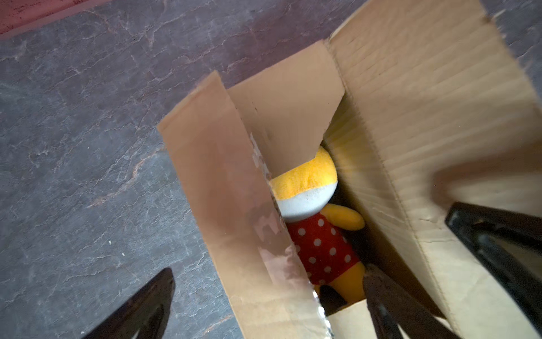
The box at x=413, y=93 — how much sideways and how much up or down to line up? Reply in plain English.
The sideways and vertical offset from the gripper's axis to the box is 8.3 cm to the right and 7.5 cm up.
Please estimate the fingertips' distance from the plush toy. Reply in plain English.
Distance from the claw tips to the plush toy is estimated at 11.4 cm.
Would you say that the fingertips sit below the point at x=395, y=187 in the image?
Yes.
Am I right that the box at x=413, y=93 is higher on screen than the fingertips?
Yes.
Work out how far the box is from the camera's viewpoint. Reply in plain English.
The camera is separated from the box by 10.8 cm.
